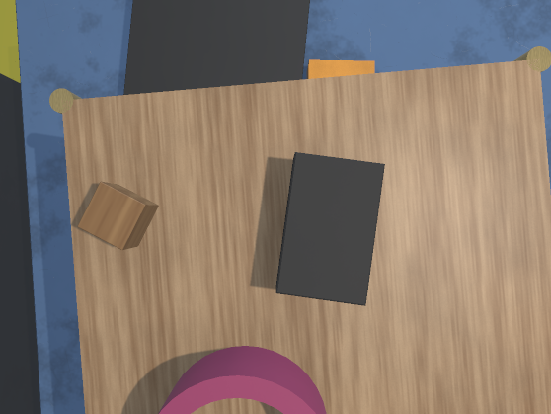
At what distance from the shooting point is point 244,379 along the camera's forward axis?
0.214 meters

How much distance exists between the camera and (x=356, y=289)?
0.230 m

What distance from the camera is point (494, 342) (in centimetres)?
26.1

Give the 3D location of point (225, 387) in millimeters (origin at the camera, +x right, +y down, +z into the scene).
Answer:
(-24, 88, 215)

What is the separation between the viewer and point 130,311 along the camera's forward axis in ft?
0.864

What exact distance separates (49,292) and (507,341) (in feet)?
1.783

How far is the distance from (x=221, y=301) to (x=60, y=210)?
41.3cm

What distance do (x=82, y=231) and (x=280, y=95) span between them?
0.473 ft

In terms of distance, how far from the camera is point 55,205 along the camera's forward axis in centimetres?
58.5

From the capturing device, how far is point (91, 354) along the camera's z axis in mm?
263

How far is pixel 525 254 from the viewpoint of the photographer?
0.262 meters

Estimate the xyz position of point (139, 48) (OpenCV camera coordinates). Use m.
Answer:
(-0.162, -0.188, 0.527)

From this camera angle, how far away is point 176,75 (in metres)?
0.526

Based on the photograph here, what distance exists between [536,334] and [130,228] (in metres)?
0.240

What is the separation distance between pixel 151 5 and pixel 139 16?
19 mm

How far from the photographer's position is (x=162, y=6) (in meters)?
0.527

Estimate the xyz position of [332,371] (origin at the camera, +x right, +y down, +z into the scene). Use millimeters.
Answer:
(33, 97, 262)

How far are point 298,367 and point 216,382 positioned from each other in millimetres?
62
